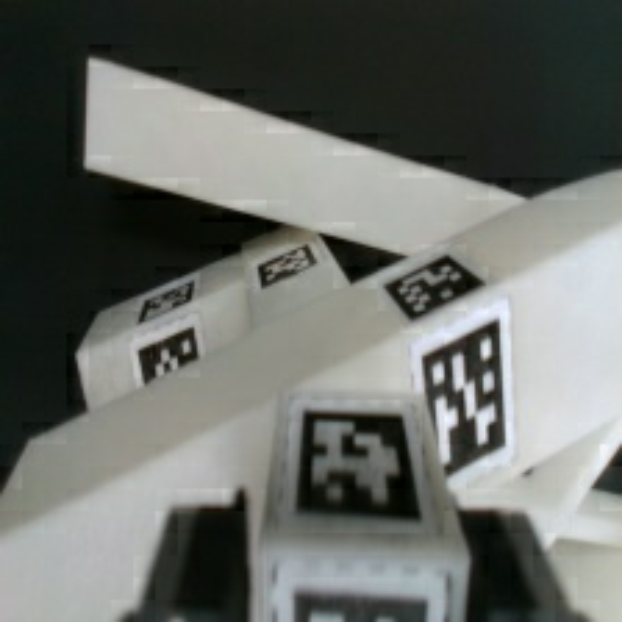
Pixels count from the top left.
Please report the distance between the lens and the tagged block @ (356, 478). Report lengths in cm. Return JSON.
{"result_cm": 6.9}
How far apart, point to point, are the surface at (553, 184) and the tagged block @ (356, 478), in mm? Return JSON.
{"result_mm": 185}
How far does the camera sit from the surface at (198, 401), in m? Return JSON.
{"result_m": 0.107}
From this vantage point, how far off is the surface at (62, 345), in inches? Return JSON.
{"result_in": 7.1}
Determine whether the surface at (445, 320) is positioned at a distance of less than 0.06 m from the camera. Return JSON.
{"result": false}
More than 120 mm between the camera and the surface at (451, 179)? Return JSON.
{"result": true}
